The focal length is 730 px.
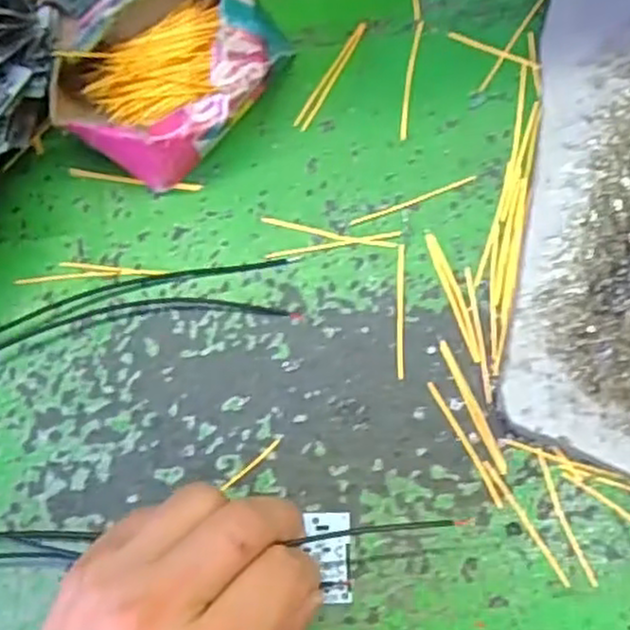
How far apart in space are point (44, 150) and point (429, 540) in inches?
8.55

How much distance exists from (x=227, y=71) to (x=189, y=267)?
74 millimetres

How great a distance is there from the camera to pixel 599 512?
0.269m

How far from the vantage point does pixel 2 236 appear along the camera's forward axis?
28.8 centimetres

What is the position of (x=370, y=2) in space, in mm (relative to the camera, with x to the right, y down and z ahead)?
(23, -130, 315)

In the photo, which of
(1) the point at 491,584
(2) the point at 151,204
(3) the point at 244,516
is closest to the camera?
(3) the point at 244,516

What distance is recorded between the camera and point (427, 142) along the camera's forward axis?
0.301 meters

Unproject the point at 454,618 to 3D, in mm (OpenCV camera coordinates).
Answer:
(50, 110, 261)

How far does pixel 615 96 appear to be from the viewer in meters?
0.293

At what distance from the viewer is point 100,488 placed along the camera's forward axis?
27.0 centimetres

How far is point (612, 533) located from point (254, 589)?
0.139m

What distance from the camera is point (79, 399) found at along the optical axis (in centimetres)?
27.6

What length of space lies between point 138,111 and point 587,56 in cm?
17.9

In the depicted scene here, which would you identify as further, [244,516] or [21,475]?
[21,475]

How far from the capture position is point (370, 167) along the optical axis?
299mm

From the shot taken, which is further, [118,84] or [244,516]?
[118,84]

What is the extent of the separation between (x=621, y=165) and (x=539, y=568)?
154 millimetres

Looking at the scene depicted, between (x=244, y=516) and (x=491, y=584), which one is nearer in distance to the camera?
(x=244, y=516)

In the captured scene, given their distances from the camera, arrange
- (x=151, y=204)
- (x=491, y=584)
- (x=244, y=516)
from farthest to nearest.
(x=151, y=204), (x=491, y=584), (x=244, y=516)

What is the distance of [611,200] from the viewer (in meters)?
0.284

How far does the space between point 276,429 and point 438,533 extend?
71mm

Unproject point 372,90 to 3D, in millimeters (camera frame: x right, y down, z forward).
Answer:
(23, -92, 306)

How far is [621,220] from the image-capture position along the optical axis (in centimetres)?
28.1
